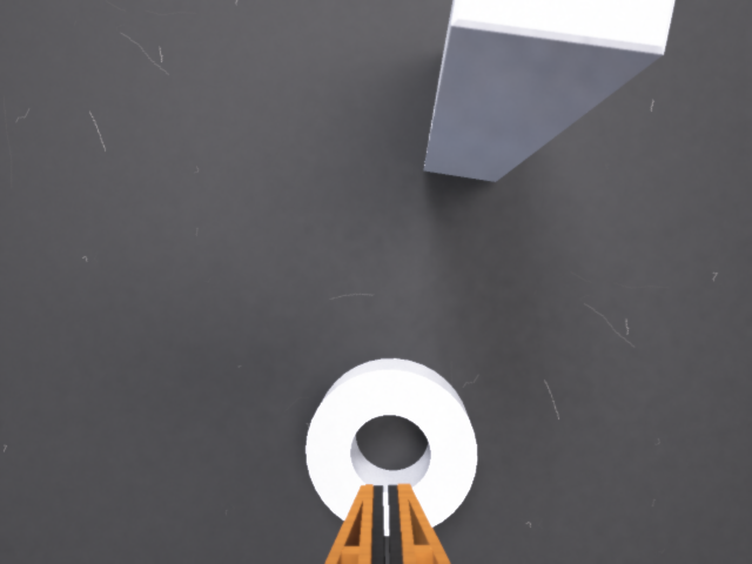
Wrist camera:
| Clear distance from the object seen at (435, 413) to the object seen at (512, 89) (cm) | 8.0 |
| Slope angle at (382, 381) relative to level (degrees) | 0 |
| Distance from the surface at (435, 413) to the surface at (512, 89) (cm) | 12.8 |
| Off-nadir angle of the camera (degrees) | 6 |
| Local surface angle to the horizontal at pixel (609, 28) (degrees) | 0 |
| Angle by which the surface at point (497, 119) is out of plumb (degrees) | 0 |
